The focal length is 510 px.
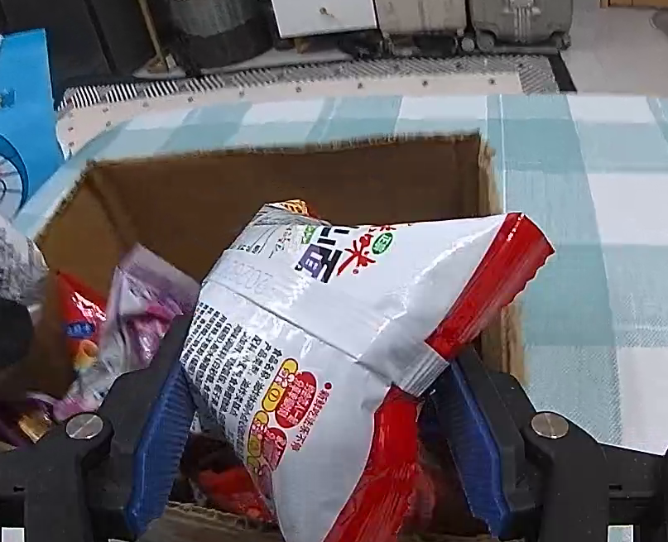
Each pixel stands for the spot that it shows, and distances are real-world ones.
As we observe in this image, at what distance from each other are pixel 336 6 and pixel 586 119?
143.0 centimetres

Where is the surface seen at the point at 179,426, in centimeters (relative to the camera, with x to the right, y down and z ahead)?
(-3.1, 3.2, 9.6)

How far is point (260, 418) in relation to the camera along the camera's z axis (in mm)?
94

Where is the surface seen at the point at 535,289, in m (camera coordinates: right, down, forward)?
(0.111, 0.012, 0.267)

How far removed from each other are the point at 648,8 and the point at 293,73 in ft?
5.187

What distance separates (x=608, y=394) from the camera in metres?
0.213

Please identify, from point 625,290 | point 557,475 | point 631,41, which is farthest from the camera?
point 631,41

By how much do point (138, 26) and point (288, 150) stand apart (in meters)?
2.082

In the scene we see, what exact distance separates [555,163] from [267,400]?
0.316 metres

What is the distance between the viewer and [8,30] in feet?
5.907

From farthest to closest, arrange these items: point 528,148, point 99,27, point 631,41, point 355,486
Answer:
point 99,27 → point 631,41 → point 528,148 → point 355,486

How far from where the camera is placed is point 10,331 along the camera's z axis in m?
0.123

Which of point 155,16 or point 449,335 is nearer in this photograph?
point 449,335

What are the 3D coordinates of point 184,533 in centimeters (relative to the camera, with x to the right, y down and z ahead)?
(-4.2, 7.8, 13.1)

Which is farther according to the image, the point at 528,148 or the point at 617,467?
the point at 528,148

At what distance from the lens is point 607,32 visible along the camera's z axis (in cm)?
153.4

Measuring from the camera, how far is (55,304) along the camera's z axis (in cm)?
20.5

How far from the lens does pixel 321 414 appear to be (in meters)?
0.091

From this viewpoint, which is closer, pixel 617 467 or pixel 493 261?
pixel 617 467

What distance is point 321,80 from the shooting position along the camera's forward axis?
1.577 meters

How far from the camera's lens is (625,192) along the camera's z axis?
0.303 metres

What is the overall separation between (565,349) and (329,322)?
0.186 metres

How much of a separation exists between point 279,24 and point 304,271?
5.839ft
